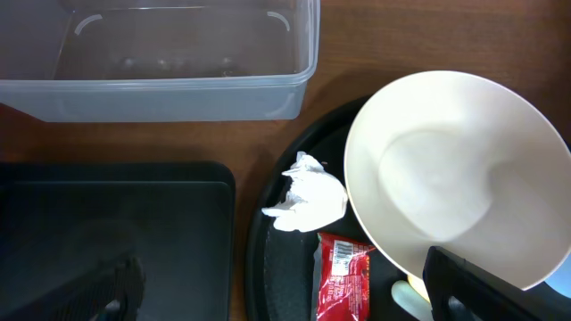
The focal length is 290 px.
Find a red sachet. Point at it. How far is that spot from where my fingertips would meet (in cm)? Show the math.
Where the fingertips would meet: pixel (283, 264), depth: about 9.5 cm
Red sachet: pixel (342, 258), depth: about 26.3 cm
Forward = object depth - fingertip depth = 26.3 - 9.5 = 16.8 cm
Right of the fingertips: about 5.1 cm
Down from the fingertips: about 5.4 cm
Distance = sqrt(forward^2 + right^2 + down^2) = sqrt(16.8^2 + 5.1^2 + 5.4^2) = 18.4 cm
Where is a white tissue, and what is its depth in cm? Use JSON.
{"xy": [314, 206], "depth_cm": 25.9}
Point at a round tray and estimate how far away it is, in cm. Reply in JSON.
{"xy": [280, 250], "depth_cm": 27.9}
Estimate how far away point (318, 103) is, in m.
0.33
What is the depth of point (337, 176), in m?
0.30
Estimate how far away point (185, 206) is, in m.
0.29
